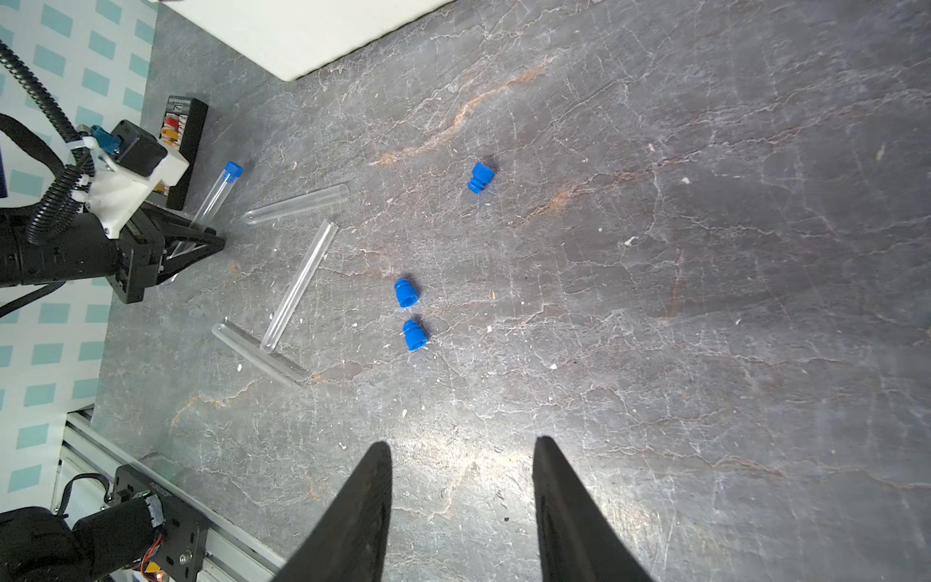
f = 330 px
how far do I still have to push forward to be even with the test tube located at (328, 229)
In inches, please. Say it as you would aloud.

Ten inches

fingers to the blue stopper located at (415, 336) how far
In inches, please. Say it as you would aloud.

Seven inches

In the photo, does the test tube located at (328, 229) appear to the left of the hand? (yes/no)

Yes

